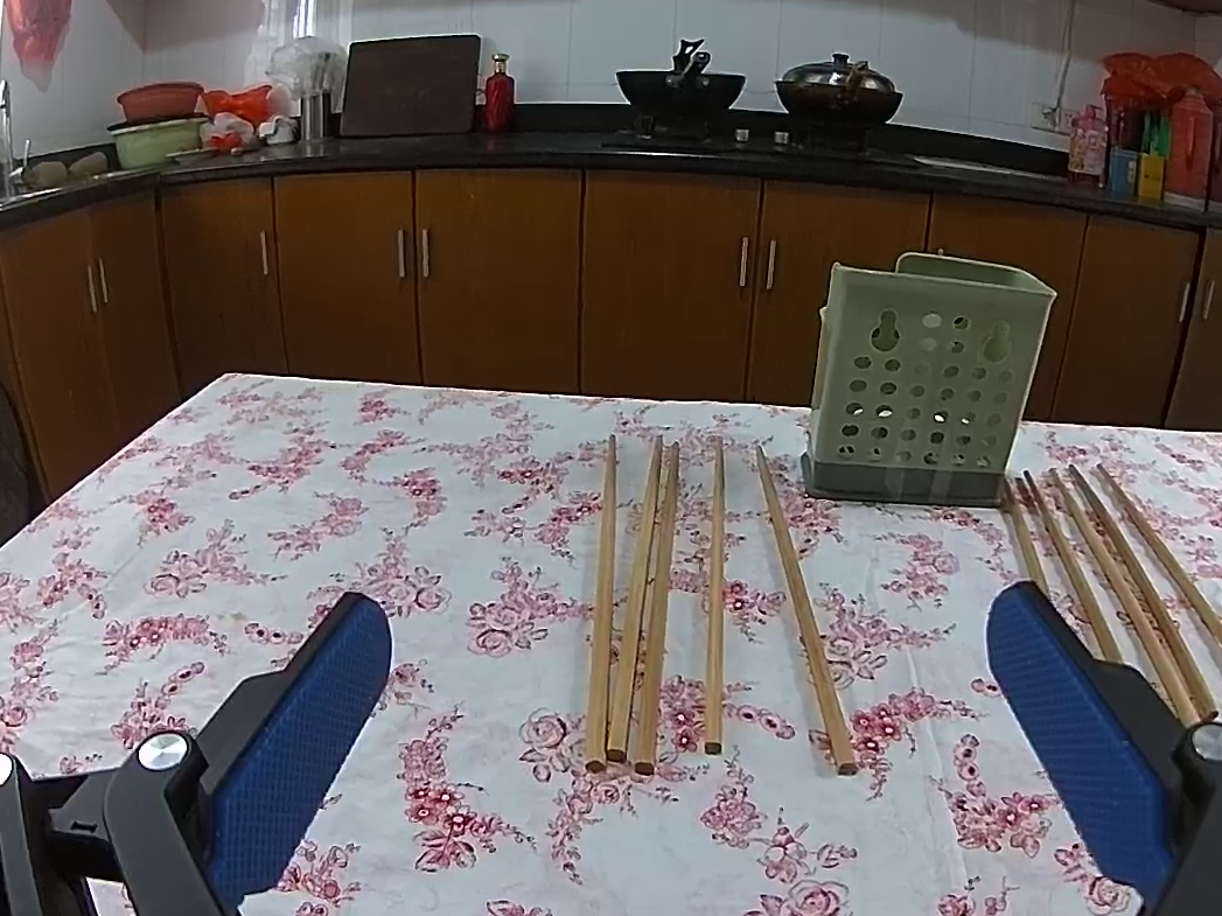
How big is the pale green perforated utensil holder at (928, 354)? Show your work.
Actual span ≈ 15.4 cm
Edge pixels: (912, 502), (945, 257)
Apparent span = sqrt((945 - 912)^2 + (502 - 257)^2) = 247 px
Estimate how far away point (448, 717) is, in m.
0.247
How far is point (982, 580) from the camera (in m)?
0.351
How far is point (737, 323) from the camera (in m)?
1.582
